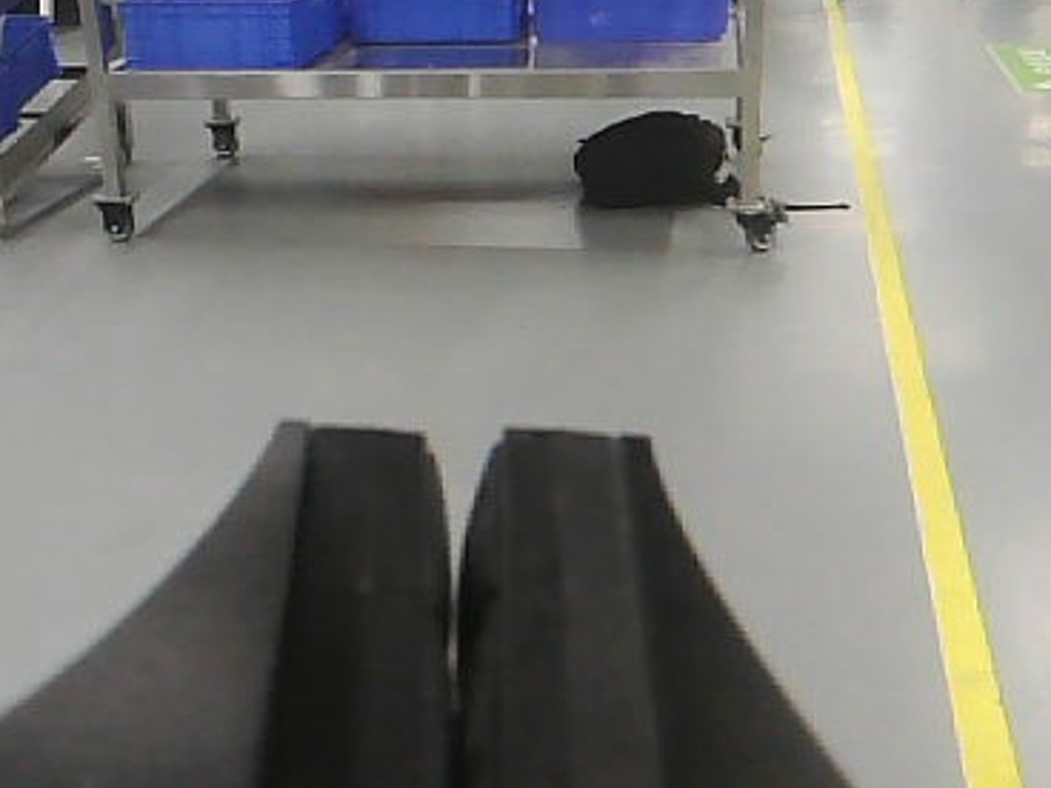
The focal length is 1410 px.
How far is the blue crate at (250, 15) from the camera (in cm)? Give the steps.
Physical span ≈ 49.0 cm
Endpoints: (124, 15), (347, 15)
Span in pixels = 347 - 124 = 223 px
Distance from the camera = focal length · physical span / span in pixels = 1410 · 49.0 / 223 = 309.8 cm
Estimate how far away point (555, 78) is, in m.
2.796
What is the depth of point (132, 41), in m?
2.963
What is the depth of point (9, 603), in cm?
174.1
